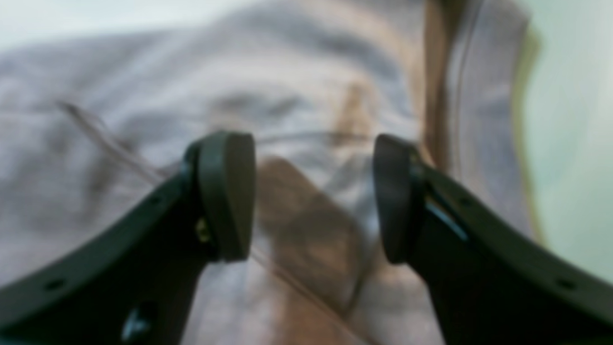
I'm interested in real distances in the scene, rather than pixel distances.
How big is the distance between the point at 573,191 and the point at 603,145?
23mm

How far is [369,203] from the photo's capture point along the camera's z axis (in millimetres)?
114

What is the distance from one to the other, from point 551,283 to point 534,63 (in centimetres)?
12.0

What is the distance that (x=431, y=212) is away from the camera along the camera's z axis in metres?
0.078

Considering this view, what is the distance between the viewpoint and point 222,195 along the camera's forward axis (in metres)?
0.081

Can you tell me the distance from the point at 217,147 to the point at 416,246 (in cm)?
6.2

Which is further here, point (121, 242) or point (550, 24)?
point (550, 24)

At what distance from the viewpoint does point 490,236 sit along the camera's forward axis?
2.46 inches

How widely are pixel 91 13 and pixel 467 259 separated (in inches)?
8.10

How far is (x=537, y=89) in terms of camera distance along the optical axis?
12.9cm

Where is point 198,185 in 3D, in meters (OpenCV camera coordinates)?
(-0.029, 0.003, 0.082)

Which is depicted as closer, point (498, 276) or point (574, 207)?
point (498, 276)

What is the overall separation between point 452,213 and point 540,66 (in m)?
0.106

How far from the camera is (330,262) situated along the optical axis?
0.112m

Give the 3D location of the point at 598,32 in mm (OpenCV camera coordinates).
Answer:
(128, -61, 130)

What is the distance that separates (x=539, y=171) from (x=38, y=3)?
0.264 m

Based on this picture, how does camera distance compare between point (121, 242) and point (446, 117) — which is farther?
point (446, 117)

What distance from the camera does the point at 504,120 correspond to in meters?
0.123

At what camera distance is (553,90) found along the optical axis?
0.422 ft

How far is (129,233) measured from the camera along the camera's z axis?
67 mm

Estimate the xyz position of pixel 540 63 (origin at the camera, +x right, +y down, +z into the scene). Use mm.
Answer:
(102, -47, 131)
